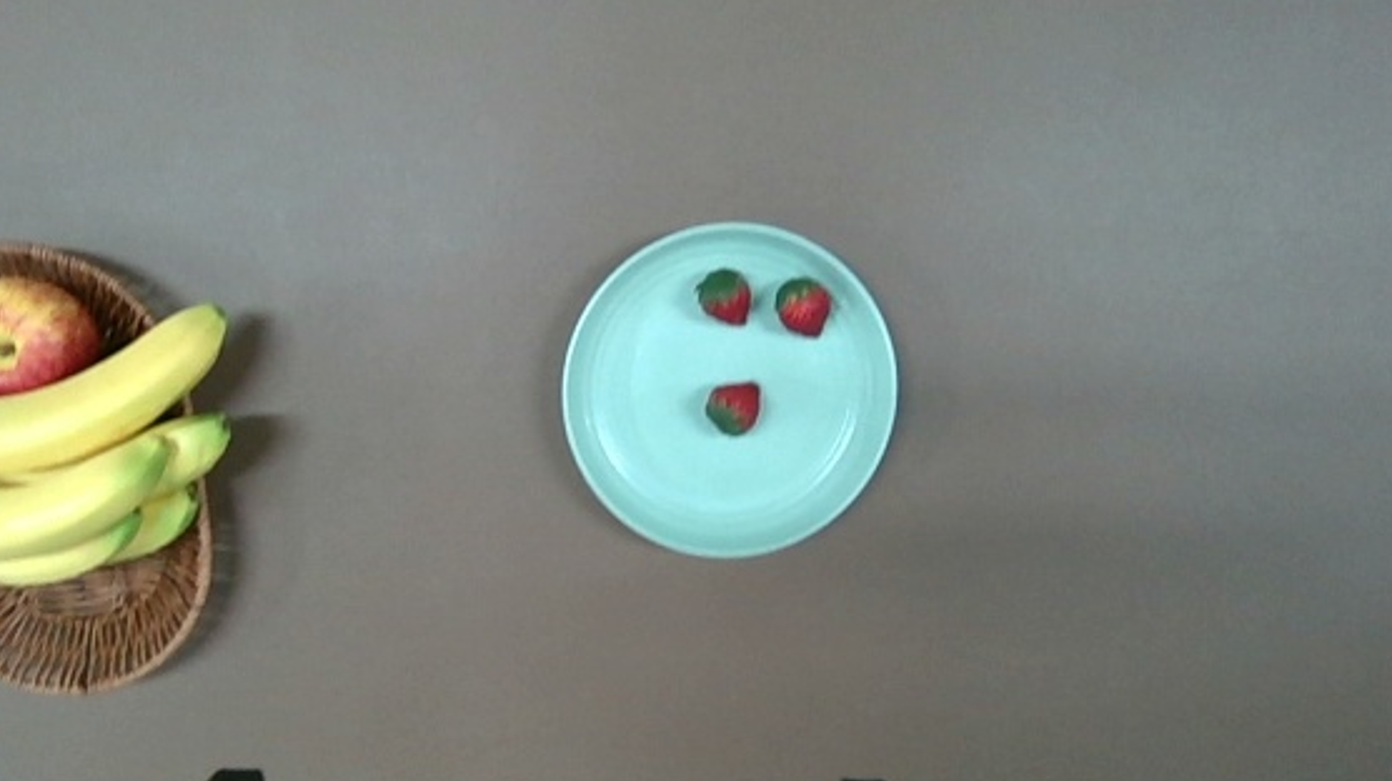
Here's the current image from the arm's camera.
The real-world width of the mint-green plate is close to 20 cm.
The distance between the lens and the small red strawberry at (732, 404) is 57 cm.
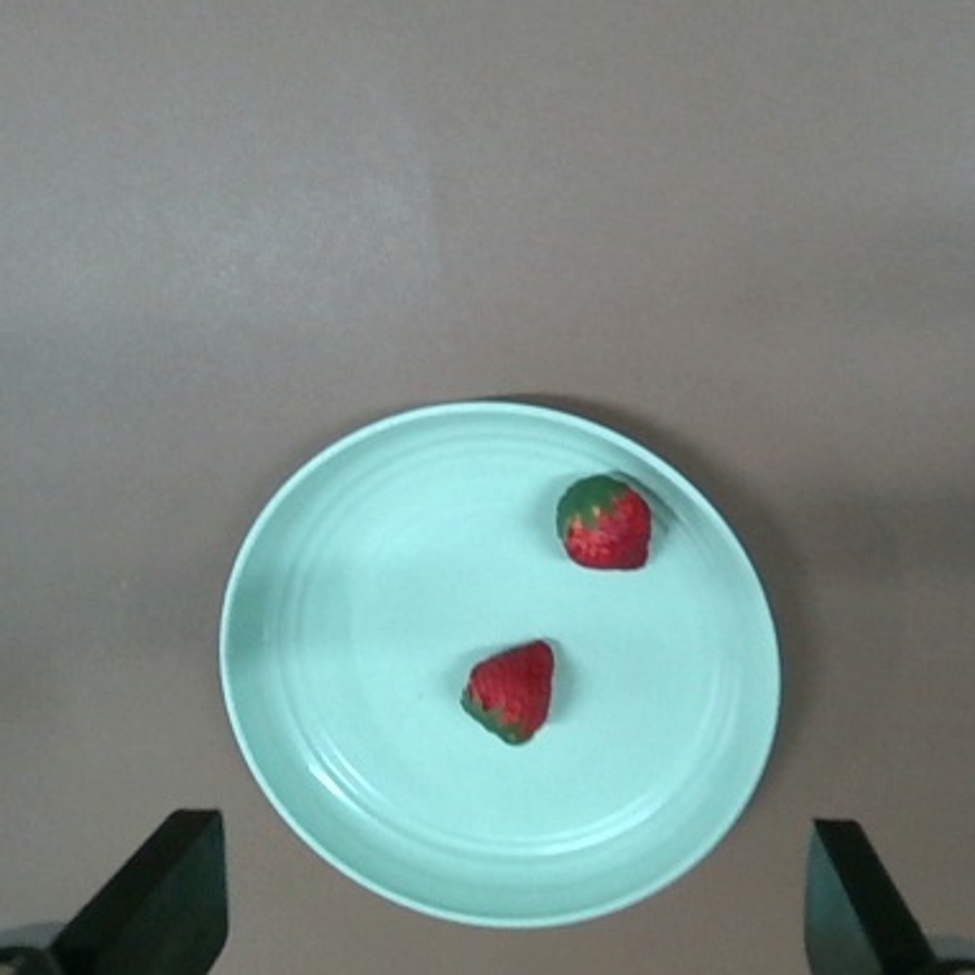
The real-world width of the pale mint-green plate is close to 20 cm.
The distance between the lens and the pale mint-green plate is 37 cm.
